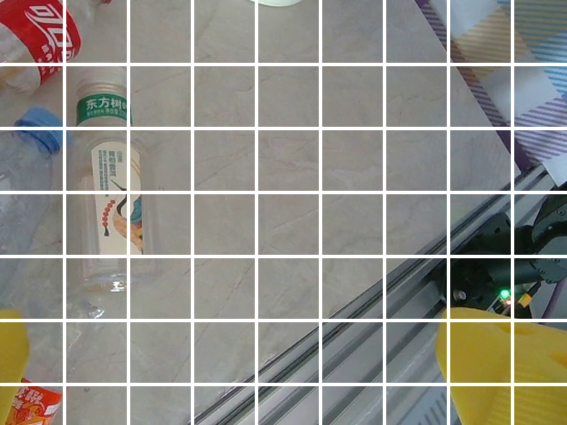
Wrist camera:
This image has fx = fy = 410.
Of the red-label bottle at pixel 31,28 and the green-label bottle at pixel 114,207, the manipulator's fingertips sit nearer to the green-label bottle.
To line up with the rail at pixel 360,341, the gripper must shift right.
